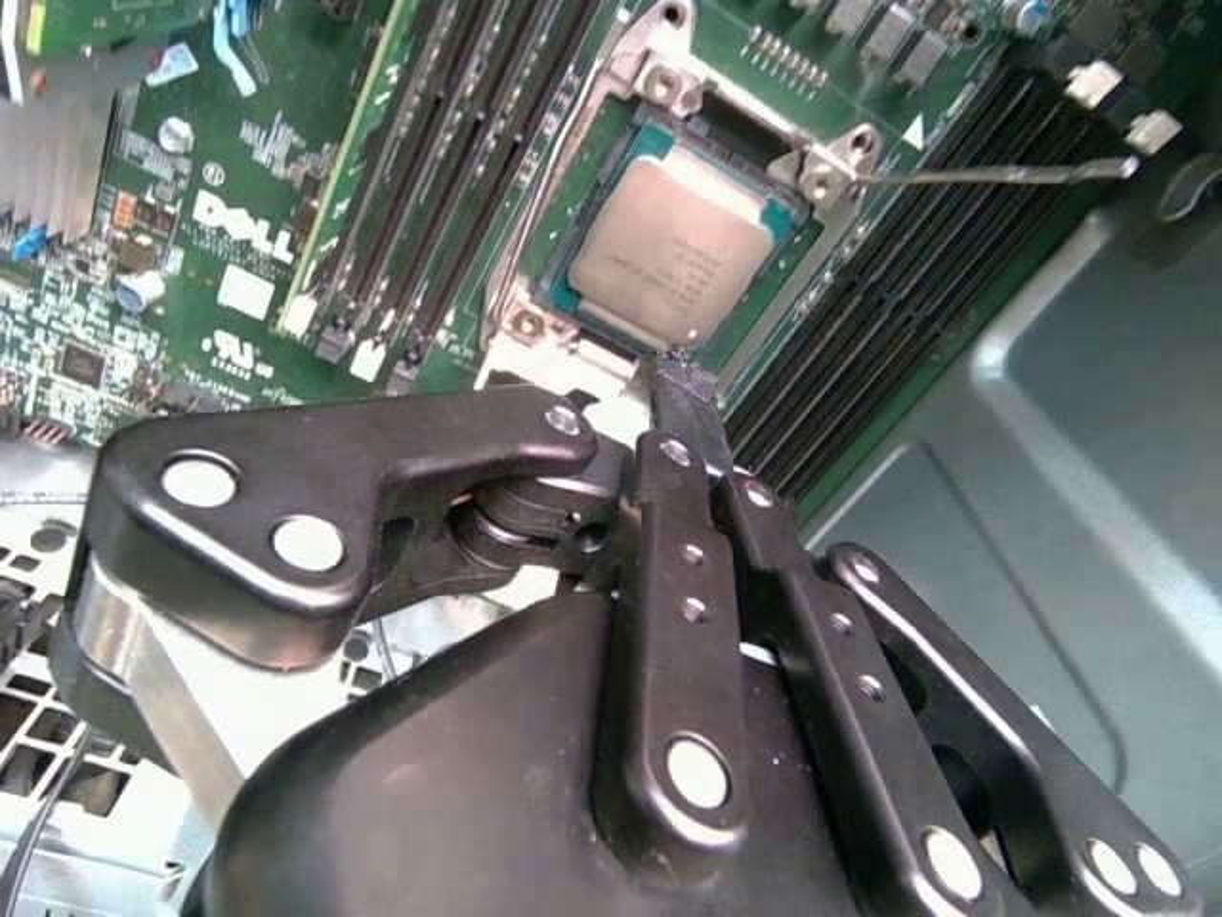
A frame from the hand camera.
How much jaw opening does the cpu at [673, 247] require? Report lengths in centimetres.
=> about 4.4 centimetres
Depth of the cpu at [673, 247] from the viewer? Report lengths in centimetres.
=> about 19.3 centimetres
